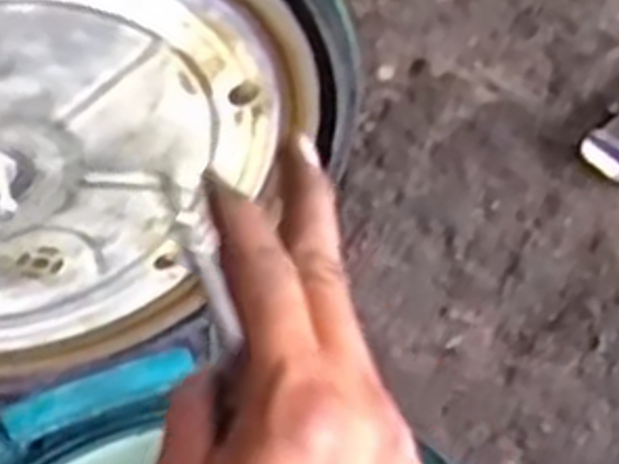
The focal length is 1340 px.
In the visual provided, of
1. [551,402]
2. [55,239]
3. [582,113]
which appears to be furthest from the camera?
[582,113]

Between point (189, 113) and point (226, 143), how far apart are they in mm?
22

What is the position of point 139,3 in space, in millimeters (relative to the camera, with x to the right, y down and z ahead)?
(-54, -73, 440)

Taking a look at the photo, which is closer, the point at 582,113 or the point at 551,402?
the point at 551,402

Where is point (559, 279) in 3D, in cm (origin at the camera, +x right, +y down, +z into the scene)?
(16.4, 3.1, 86.8)

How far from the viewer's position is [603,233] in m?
0.885

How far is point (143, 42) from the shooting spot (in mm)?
454

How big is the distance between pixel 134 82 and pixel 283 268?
0.097 meters

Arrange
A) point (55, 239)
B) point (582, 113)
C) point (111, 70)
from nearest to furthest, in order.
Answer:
point (111, 70) → point (55, 239) → point (582, 113)

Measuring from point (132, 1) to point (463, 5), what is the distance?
2.071 ft

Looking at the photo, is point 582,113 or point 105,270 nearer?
point 105,270

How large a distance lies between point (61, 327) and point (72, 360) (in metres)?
0.024

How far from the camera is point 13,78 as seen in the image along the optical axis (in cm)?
45.0

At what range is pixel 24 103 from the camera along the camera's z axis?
46.0 centimetres

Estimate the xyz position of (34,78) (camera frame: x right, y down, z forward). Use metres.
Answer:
(-0.090, -0.050, 0.452)

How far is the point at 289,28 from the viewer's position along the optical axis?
1.521ft

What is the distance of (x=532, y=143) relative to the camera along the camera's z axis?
939 mm

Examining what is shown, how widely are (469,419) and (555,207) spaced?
17.6 cm

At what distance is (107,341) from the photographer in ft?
1.880

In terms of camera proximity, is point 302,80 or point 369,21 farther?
point 369,21

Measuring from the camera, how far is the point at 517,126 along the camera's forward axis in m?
0.952

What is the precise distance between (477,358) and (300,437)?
466 millimetres

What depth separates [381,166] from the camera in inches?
36.93
